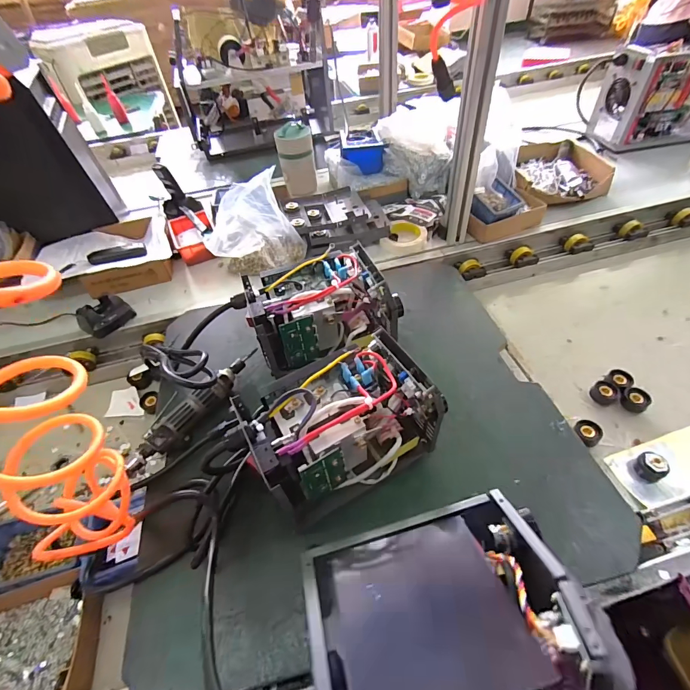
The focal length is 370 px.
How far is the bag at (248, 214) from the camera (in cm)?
76.0
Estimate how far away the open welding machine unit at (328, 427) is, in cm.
45.1
